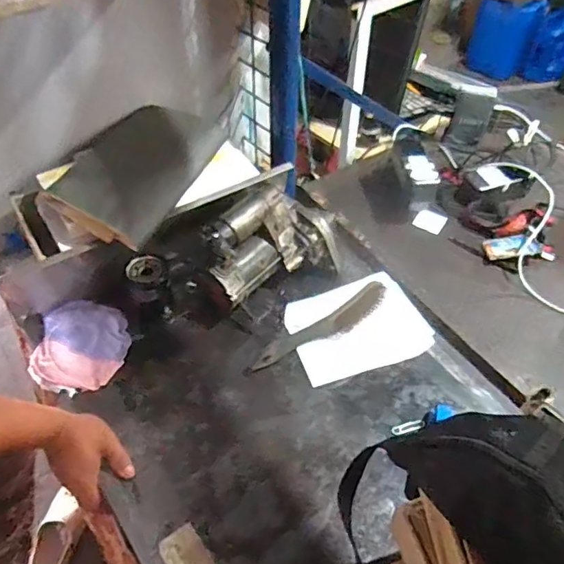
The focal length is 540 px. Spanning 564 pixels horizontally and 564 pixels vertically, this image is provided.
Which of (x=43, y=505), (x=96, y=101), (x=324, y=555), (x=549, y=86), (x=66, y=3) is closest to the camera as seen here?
(x=324, y=555)

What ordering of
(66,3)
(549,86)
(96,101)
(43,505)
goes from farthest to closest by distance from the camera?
(549,86) → (43,505) → (96,101) → (66,3)

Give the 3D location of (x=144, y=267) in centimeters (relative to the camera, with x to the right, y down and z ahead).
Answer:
(-20.5, -2.2, 80.5)

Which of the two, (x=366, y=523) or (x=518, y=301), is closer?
(x=366, y=523)

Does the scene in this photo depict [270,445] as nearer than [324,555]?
No

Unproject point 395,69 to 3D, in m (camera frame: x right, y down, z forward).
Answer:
(0.225, -0.421, 1.084)

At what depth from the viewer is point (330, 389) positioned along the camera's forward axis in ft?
2.56

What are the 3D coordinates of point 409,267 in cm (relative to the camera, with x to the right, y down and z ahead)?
(21.8, -2.4, 93.1)

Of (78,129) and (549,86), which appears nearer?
(78,129)

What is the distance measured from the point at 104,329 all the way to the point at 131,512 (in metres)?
0.27

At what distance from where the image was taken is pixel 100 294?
0.87 m

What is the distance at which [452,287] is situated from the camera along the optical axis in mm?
904

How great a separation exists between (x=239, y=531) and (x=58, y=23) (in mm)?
696

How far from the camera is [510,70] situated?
241.2 cm

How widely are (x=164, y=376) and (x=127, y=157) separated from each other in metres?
0.32

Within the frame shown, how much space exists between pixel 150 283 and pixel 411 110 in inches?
29.37

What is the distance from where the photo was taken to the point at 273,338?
0.83 metres

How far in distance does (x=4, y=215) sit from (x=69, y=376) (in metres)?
0.28

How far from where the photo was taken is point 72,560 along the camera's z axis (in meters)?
1.24

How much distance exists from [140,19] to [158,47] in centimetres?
5.5

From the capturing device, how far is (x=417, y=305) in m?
0.89

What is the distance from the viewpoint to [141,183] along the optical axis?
776 mm

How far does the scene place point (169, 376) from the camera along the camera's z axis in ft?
2.59
